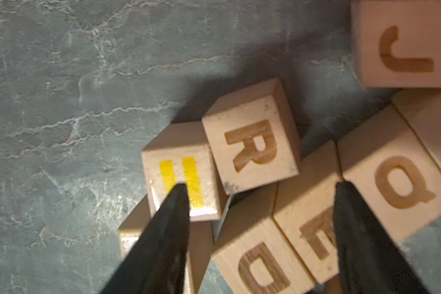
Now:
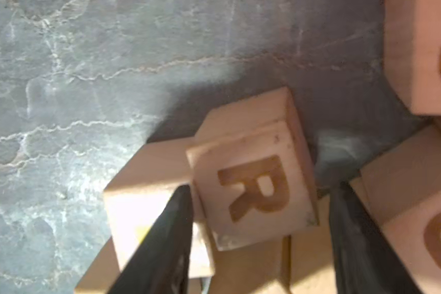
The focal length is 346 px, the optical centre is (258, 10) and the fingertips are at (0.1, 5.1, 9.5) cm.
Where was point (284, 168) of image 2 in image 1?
[272, 129]
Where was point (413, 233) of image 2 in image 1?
[368, 176]
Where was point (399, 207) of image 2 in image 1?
[358, 158]
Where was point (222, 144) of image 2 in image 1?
[227, 113]
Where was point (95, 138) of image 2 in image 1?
[131, 121]
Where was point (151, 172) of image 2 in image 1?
[175, 140]
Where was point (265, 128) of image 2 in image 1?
[258, 100]
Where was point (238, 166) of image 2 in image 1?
[239, 128]
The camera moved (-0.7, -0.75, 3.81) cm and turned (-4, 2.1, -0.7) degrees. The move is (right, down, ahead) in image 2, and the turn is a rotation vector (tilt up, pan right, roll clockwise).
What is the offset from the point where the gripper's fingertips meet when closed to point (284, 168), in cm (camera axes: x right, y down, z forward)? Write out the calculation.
Match in image 1: (272, 129)
Lens distortion: small
Corrected for the turn = (272, 129) rotated by (4, -2.1, 0.7) degrees = (258, 103)
Disparity in y = 103 - 168 = -65 px
Pixels from centre = 103 - 10 = 93 px
Depth = (focal length * move down - pixels from centre * move ahead) / disparity = (346 * (-0.75) - 93 * 3.81) / (-65) = (-259.5 - 354.33) / (-65) = -613.83 / (-65) = 9.4 cm
Right of the camera: about 0.7 cm
Down from the camera: about 4.0 cm
From the fingertips = (right, down, depth) - fingertips = (0.7, 4.0, 9.4) - (0.1, 5.1, 9.5) = (0.6, -1.1, -0.1) cm
Between the fingers? yes
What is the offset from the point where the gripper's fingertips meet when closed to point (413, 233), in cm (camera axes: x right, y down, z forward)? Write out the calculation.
Match in image 1: (368, 176)
Lens distortion: small
Corrected for the turn = (368, 176) rotated by (4, -2.1, 0.7) degrees = (349, 147)
Disparity in y = 147 - 233 = -86 px
Pixels from centre = 147 - 10 = 137 px
Depth = (focal length * move down - pixels from centre * move ahead) / disparity = (346 * (-0.75) - 137 * 3.81) / (-86) = (-259.5 - 521.97) / (-86) = -781.47 / (-86) = 9.1 cm
Right of the camera: about 4.1 cm
Down from the camera: about 5.5 cm
From the fingertips = (right, down, depth) - fingertips = (4.1, 5.5, 9.1) - (0.1, 5.1, 9.5) = (4.0, 0.4, -0.4) cm
Between the fingers? maybe
